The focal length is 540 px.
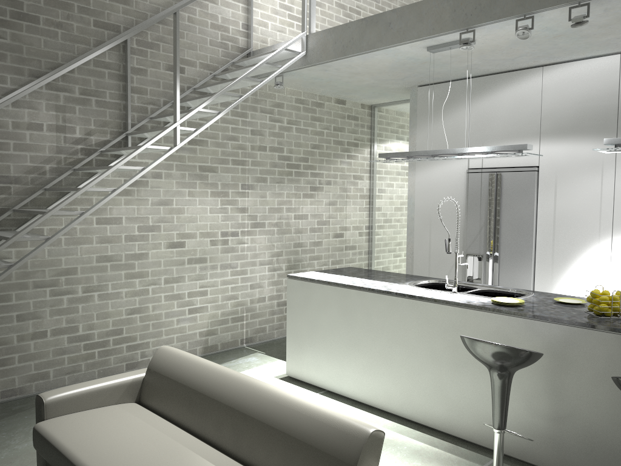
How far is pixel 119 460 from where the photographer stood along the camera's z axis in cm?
259

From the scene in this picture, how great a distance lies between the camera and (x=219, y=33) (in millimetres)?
5671

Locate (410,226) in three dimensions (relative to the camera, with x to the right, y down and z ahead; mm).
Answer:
(1177, -75, 6305)

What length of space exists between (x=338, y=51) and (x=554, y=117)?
2.14 m

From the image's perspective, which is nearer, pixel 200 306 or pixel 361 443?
pixel 361 443

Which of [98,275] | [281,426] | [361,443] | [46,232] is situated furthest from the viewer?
[98,275]

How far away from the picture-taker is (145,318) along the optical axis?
207 inches

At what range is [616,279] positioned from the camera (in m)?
4.77

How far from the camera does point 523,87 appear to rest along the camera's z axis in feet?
17.4

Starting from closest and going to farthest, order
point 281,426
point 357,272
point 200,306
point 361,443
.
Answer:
point 361,443 → point 281,426 → point 357,272 → point 200,306

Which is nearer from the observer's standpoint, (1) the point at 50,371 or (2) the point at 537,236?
(1) the point at 50,371

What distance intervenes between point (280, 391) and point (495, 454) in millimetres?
1382

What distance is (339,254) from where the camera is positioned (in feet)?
23.5

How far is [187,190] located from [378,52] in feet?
7.61

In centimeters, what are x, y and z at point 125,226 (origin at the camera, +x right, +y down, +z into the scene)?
(-174, -6, 506)

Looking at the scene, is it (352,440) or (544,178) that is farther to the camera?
(544,178)

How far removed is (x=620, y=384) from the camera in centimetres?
249

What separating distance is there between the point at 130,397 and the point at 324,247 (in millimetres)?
3879

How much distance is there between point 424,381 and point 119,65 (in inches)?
150

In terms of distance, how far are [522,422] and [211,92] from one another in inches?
162

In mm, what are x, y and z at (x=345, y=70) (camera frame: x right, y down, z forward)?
(361, -1657, 5473)

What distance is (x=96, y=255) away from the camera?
16.0 ft

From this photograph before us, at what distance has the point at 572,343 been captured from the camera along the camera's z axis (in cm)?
323
